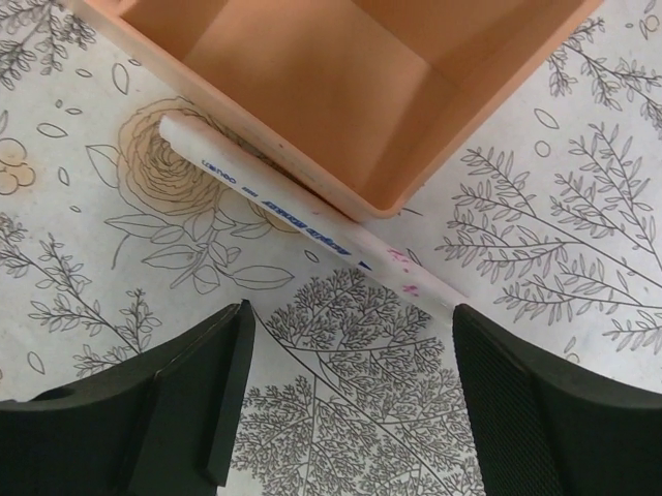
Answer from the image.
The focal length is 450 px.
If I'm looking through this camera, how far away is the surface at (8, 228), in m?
About 0.148 m
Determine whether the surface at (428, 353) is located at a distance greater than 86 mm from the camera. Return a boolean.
True
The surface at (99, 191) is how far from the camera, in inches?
About 5.9 in
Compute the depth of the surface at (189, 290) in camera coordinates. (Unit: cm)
About 15.3 cm
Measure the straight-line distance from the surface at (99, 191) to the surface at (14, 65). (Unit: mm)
About 47 mm
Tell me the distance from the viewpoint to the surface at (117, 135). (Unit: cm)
About 15.0 cm
